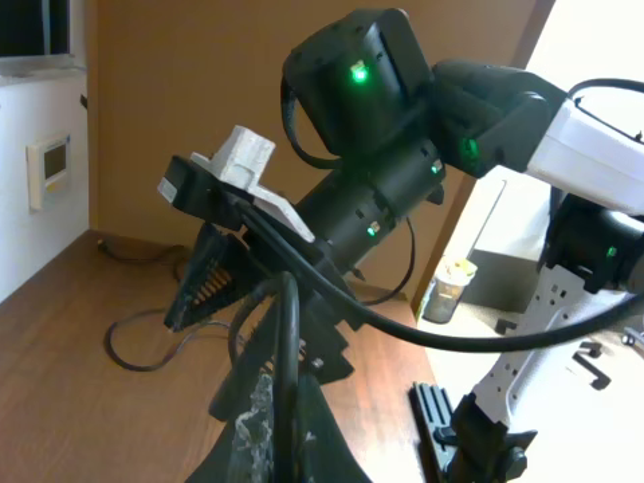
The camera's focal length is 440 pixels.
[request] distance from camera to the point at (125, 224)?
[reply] Around 103.4 cm.
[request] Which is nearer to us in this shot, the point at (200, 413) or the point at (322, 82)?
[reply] The point at (322, 82).
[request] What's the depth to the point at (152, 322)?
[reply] Around 78.0 cm.
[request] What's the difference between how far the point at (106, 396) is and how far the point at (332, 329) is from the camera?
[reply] Around 38.0 cm.
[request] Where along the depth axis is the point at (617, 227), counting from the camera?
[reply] Around 41.5 cm.
